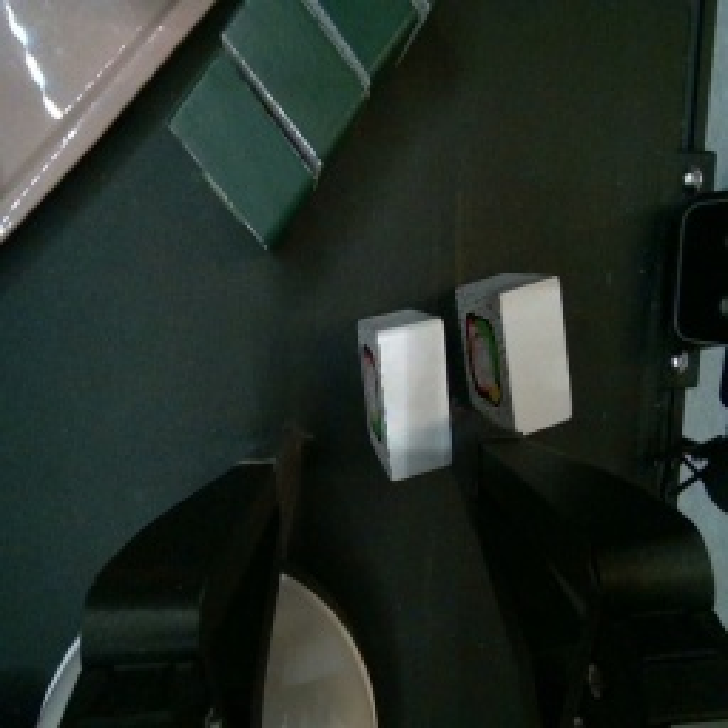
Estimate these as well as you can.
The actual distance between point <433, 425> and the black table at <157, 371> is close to 3.8 in.
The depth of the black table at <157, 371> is 6.1 in.
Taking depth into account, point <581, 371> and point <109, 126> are 7.5 in apart.
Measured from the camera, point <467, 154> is 6.5 in away.
